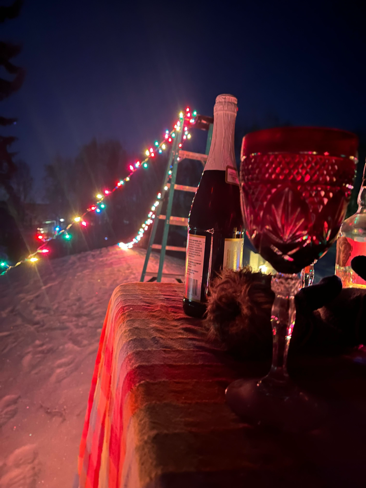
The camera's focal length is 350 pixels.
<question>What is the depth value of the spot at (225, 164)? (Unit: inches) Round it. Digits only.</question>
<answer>20</answer>
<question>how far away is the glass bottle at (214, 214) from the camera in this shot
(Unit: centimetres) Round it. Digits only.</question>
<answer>48</answer>
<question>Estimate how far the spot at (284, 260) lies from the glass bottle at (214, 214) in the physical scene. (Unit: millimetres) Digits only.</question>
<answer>172</answer>
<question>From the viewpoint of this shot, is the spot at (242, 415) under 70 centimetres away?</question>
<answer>yes</answer>
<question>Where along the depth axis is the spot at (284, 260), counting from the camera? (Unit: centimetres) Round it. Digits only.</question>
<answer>33</answer>
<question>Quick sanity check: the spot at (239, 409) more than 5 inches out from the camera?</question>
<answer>yes</answer>
